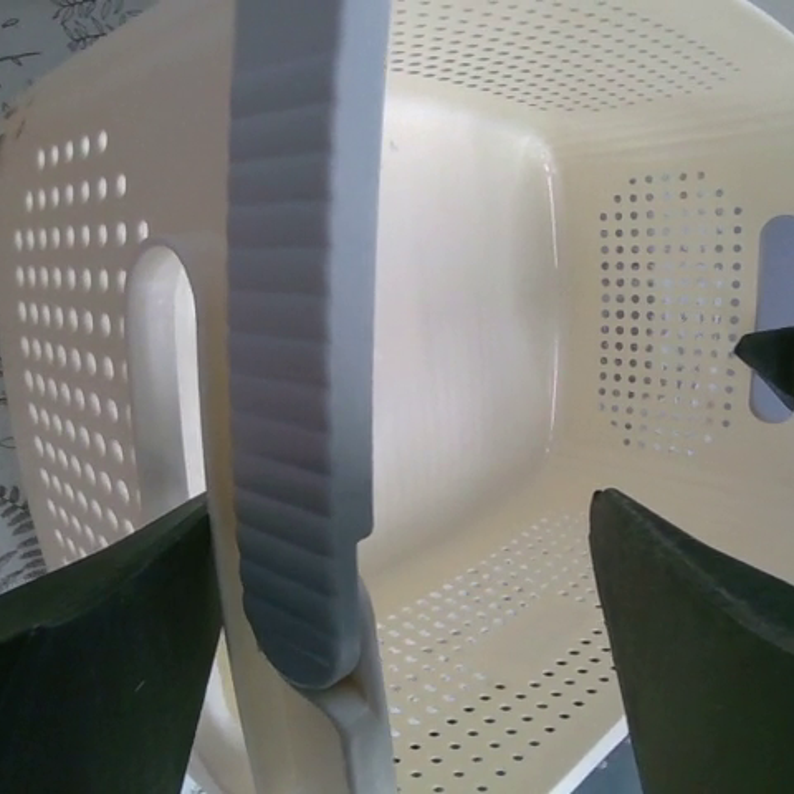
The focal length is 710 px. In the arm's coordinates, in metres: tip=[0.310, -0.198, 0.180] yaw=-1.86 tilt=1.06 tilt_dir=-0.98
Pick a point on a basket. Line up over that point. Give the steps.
Basket: at (455, 257)
Going straight down, the gripper lands at: (72, 413)
Gap right in the image ≈ 0.211 m
Gap up in the image ≈ 0.067 m
Image right, in the arm's axes = (cos(yaw), sin(yaw)) = (cos(-1.86), sin(-1.86)) = (-0.285, -0.958)
Image up, in the arm's axes = (-sin(yaw), cos(yaw)) = (0.958, -0.285)
Move = gap right × image right + gap up × image up = 0.211 × (-0.285, -0.958) + 0.067 × (0.958, -0.285) = (0.004, -0.221) m
Target = tip + move = (0.310, -0.198) + (0.004, -0.221) = (0.314, -0.419) m
Distance to move = √(0.004² + (-0.221)²) = 0.221 m
Lined up already (within 0.02 m)? 0.221 ≥ 0.02, so no
